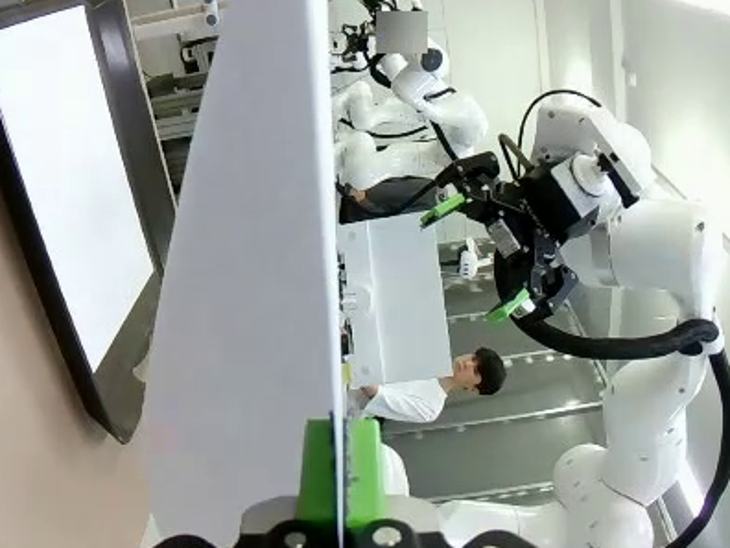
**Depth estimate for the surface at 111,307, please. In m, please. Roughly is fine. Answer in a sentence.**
The distance from the camera to the surface at 111,307 is 0.59 meters.

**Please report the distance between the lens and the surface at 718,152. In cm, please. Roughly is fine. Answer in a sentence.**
In this image, the depth of the surface at 718,152 is roughly 272 centimeters.

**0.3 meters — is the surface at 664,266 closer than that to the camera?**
No.

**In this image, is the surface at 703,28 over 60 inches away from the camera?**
Yes.

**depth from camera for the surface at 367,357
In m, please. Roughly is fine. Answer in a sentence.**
Measured from the camera, the surface at 367,357 is 2.37 meters away.

